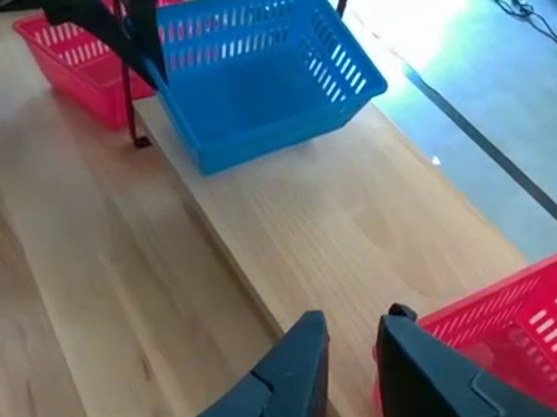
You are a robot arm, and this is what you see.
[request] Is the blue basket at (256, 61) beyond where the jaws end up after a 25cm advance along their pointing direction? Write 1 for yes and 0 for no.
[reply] 1
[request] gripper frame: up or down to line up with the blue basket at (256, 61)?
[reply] up
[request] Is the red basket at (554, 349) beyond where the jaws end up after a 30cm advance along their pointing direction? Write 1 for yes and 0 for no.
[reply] 0
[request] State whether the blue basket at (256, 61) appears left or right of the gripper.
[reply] left
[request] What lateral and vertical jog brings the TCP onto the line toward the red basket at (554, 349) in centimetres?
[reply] 14.7cm to the right / 11.4cm down
